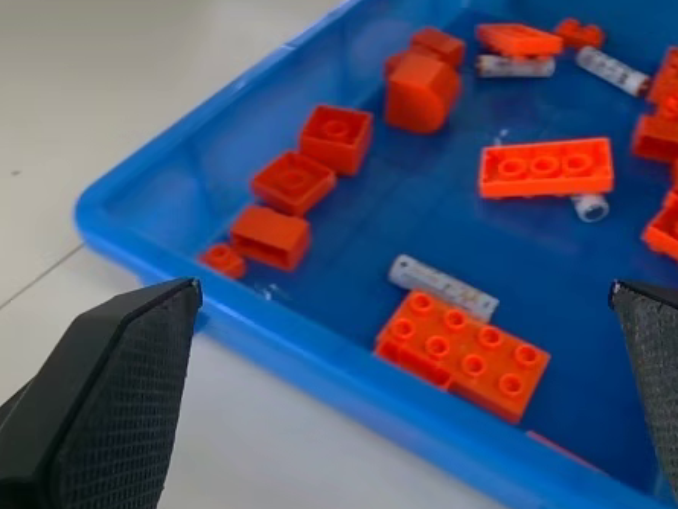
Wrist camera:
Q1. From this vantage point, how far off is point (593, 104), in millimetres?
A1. 335

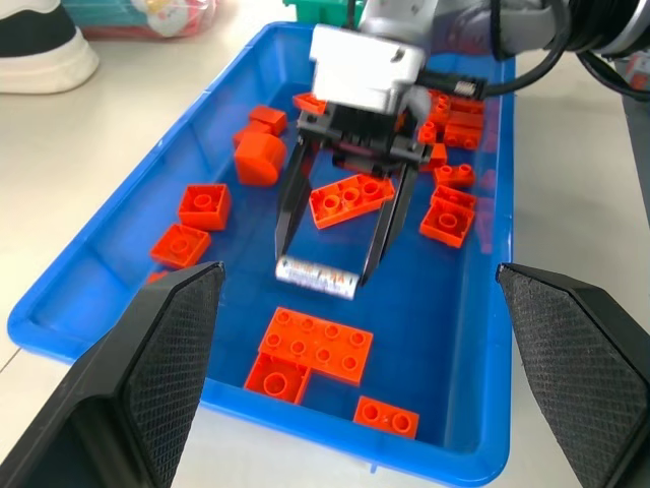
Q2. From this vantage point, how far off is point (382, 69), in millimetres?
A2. 158

